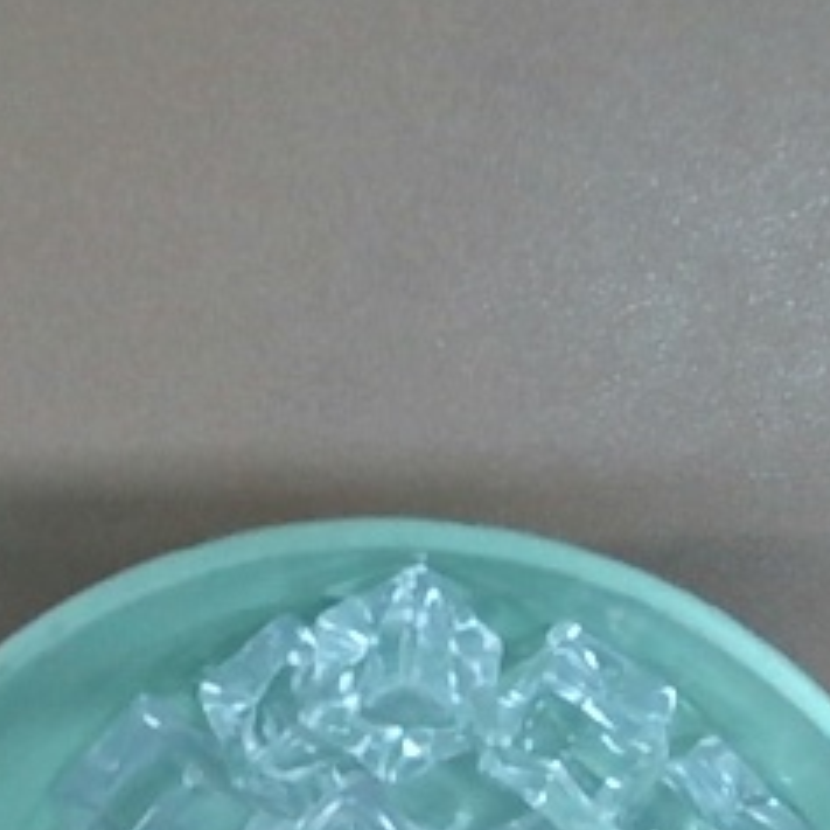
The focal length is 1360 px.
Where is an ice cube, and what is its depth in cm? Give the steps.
Location: (576, 719)
Endpoints: (505, 677), (649, 783)
Span in the image = sqrt((649 - 505)**2 + (783 - 677)**2) = 179 px
Physical span ~ 2.2 cm
Distance from the camera = focal length * physical span / span in the image = 1360 * 2.2 / 179 = 16.7 cm
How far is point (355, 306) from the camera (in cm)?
19.1
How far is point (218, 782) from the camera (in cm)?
17.2
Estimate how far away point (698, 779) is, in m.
0.167
